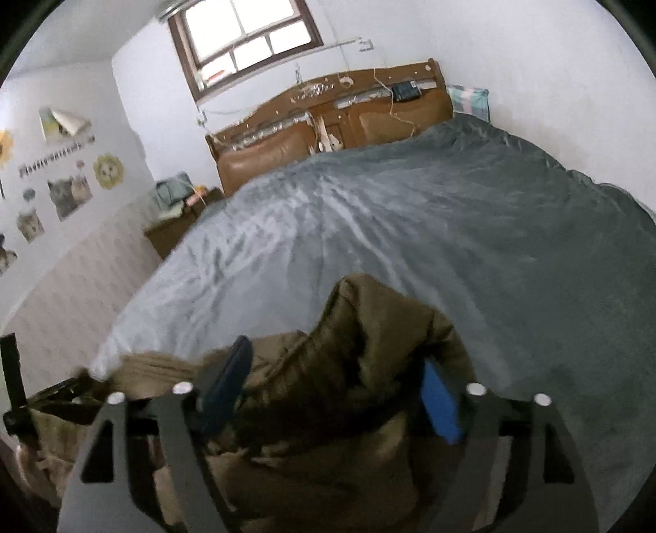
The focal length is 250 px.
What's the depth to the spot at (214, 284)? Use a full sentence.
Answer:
The z-distance from the camera to the spot at (214, 284) is 745mm.
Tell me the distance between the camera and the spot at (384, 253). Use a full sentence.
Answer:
The range from the camera to the spot at (384, 253) is 583mm.
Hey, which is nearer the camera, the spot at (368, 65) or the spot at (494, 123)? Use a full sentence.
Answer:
Of the spot at (368, 65) and the spot at (494, 123), the shallower in depth is the spot at (494, 123).
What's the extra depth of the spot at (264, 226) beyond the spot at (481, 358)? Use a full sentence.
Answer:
Seen from the camera, the spot at (264, 226) lies further off than the spot at (481, 358) by about 700mm.
